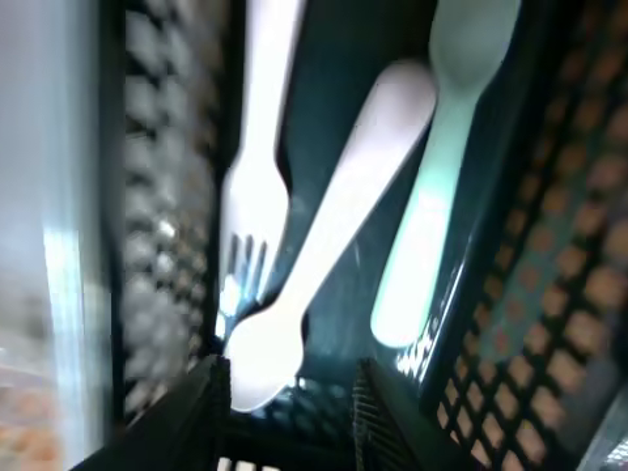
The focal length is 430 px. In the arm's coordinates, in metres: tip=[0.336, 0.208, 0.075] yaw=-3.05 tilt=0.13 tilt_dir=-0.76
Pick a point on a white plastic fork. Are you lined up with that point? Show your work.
White plastic fork: pixel (257, 200)
Where the gripper would land: (306, 261)
Error right in the picture ~ -0.018 m
Error up in the picture ~ 0.024 m
Picture right, in the arm's axes = (cos(yaw), sin(yaw)) = (cos(-3.05), sin(-3.05)) = (-0.996, -0.091)
Picture up, in the arm's axes = (-sin(yaw), cos(yaw)) = (0.091, -0.996)
Move = error right * picture right + error up * picture up = -0.018 * (-0.996, -0.091) + 0.024 * (0.091, -0.996) = (0.020, -0.022) m
Goal = tip + move = (0.336, 0.208) + (0.020, -0.022) = (0.356, 0.186) m
Distance to move = sqrt(0.020**2 + (-0.022)**2) = 0.030 m
Lined up (within 0.02 m)? 0.030 >= 0.02, so no
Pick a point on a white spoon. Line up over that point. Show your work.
White spoon: pixel (264, 348)
Where the gripper would land: (306, 261)
Error right in the picture ~ -0.017 m
Error up in the picture ~ -0.042 m
Picture right, in the arm's axes = (cos(yaw), sin(yaw)) = (cos(-3.05), sin(-3.05)) = (-0.996, -0.091)
Picture up, in the arm's axes = (-sin(yaw), cos(yaw)) = (0.091, -0.996)
Move = error right * picture right + error up * picture up = -0.017 * (-0.996, -0.091) + (-0.042) * (0.091, -0.996) = (0.013, 0.043) m
Goal = tip + move = (0.336, 0.208) + (0.013, 0.043) = (0.349, 0.251) m
Distance to move = sqrt(0.013**2 + 0.043**2) = 0.045 m
Lined up before moving (within 0.02 m)? 0.045 >= 0.02, so no
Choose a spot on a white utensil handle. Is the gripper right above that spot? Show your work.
White utensil handle: pixel (395, 111)
Where the gripper would land: (306, 261)
Error right in the picture ~ 0.029 m
Error up in the picture ~ 0.056 m
Picture right, in the arm's axes = (cos(yaw), sin(yaw)) = (cos(-3.05), sin(-3.05)) = (-0.996, -0.091)
Picture up, in the arm's axes = (-sin(yaw), cos(yaw)) = (0.091, -0.996)
Move = error right * picture right + error up * picture up = 0.029 * (-0.996, -0.091) + 0.056 * (0.091, -0.996) = (-0.024, -0.058) m
Goal = tip + move = (0.336, 0.208) + (-0.024, -0.058) = (0.312, 0.150) m
Distance to move = sqrt((-0.024)**2 + (-0.058)**2) = 0.063 m
Lined up (within 0.02 m)? 0.063 >= 0.02, so no
